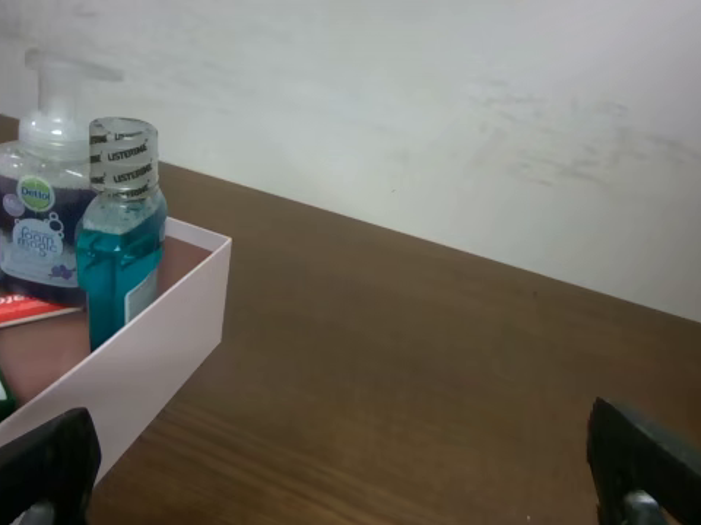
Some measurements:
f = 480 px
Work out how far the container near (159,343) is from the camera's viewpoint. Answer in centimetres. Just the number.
26.3

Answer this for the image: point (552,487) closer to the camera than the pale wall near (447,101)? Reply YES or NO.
YES

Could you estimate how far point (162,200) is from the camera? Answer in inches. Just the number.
10.2

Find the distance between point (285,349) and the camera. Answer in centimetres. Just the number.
37.9

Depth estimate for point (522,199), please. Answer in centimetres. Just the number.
58.4

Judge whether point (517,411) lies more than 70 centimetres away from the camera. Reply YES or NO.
NO

